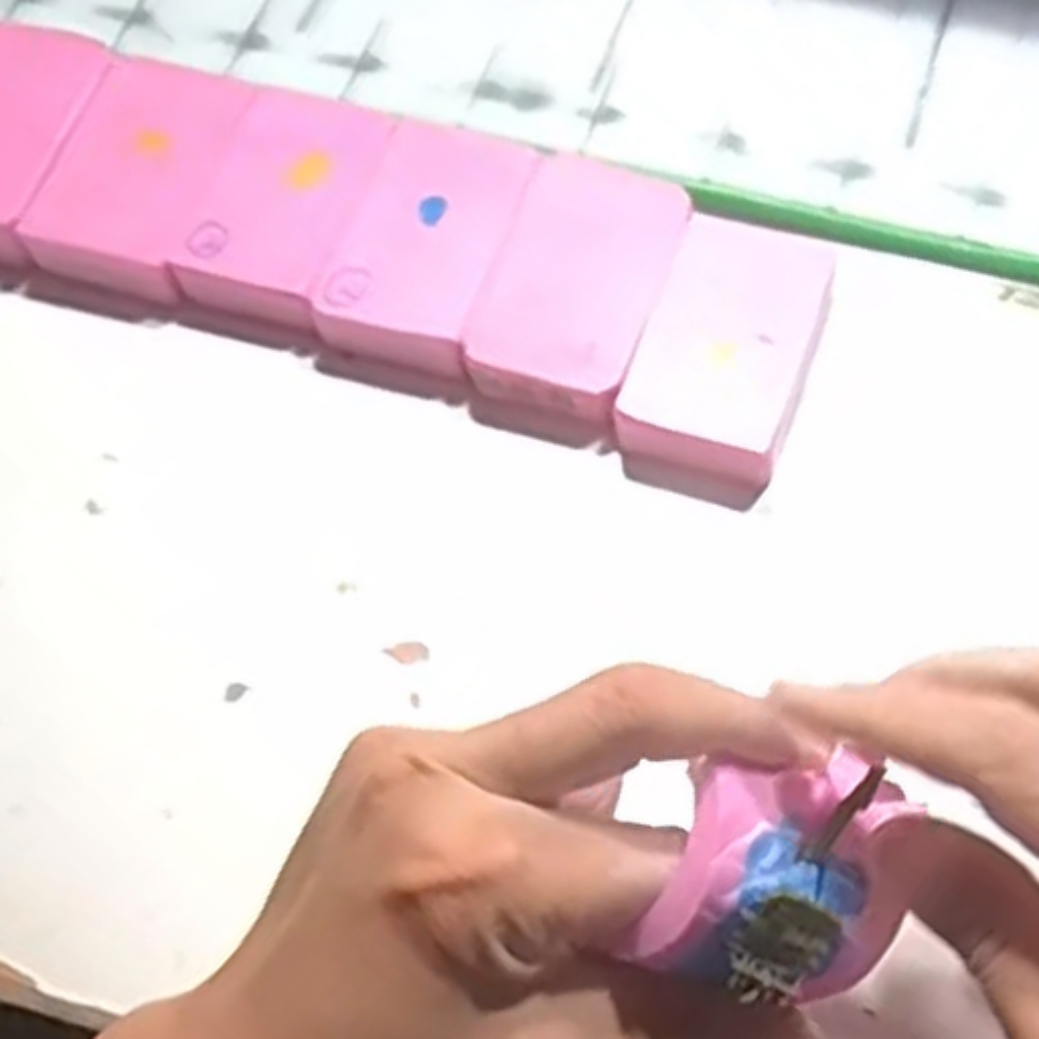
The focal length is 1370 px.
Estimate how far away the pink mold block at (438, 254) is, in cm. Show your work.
Endpoints: (465, 130), (385, 369)
Real span: about 7.2 cm
Span in the image = sqrt((465 - 385)^2 + (369 - 130)^2) = 252 px
Depth = focal length * real span / span in the image = 1370 * 7.2 / 252 = 39.1 cm
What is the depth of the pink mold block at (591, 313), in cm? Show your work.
Endpoints: (620, 169), (522, 416)
Real span: about 7.3 cm
Span in the image = sqrt((620 - 522)^2 + (416 - 169)^2) = 266 px
Depth = focal length * real span / span in the image = 1370 * 7.3 / 266 = 37.6 cm
